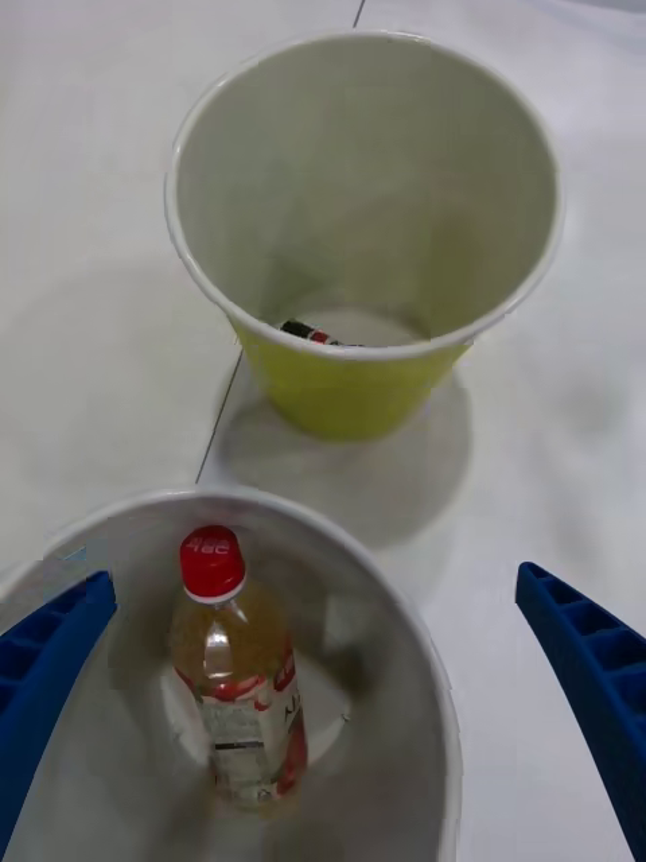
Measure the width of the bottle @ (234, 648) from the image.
Approx. 2.3 in.
